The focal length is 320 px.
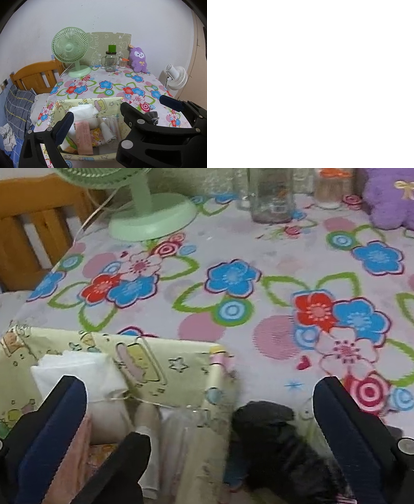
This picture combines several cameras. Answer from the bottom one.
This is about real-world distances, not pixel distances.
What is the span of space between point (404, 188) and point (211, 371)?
18.19 inches

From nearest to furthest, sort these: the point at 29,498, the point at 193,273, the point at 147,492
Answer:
the point at 29,498, the point at 147,492, the point at 193,273

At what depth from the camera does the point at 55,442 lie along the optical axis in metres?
0.09

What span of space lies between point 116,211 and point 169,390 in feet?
1.52

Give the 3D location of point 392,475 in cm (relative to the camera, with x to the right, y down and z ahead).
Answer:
(4.9, 3.9, 6.8)

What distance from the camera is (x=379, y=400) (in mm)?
263

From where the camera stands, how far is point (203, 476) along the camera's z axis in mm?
158

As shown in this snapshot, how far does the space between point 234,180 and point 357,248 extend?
1.005 feet

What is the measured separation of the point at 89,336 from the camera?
231mm

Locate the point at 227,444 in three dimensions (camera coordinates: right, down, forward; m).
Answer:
(0.014, 0.078, 0.218)

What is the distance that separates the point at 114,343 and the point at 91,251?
360 mm

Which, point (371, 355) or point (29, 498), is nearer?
point (29, 498)

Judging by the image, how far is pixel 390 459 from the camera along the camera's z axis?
0.235 ft

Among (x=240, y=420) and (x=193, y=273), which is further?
(x=193, y=273)

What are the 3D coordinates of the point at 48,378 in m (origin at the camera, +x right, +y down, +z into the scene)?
(-0.123, 0.037, 0.227)

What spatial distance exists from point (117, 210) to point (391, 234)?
1.692 ft

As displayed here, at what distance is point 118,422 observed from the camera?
241 mm

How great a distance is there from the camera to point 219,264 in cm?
44.3

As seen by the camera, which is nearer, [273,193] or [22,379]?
[22,379]

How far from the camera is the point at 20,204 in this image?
2.199 feet

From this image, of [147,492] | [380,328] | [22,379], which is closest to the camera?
[147,492]

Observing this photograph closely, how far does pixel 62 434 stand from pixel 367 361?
0.29 metres

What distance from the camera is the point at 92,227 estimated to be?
0.60 metres
